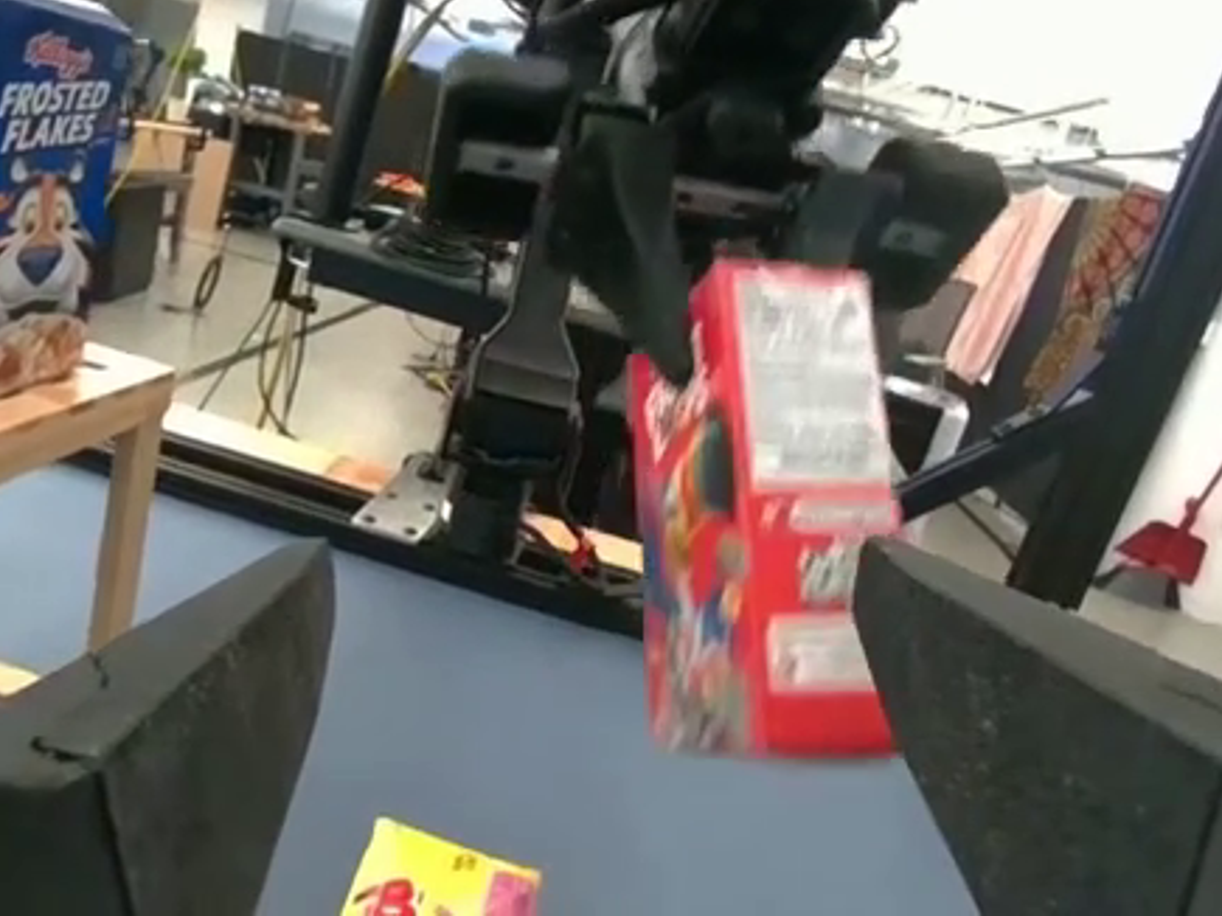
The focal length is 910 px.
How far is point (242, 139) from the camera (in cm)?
480.4
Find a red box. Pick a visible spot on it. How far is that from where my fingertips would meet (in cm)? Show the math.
Where the fingertips would meet: pixel (600, 578), depth ≈ 11.0 cm
Red box: pixel (768, 512), depth ≈ 20.9 cm
Forward = object depth - fingertip depth = 20.9 - 11.0 = 9.9 cm
Right of the fingertips ≈ 4.8 cm
Down from the fingertips ≈ 0.2 cm
Straight-line distance = sqrt(forward^2 + right^2 + down^2) = sqrt(9.9^2 + 4.8^2 + 0.2^2) = 11.0 cm
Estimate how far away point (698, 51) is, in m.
0.277
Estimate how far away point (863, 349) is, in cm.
22.4
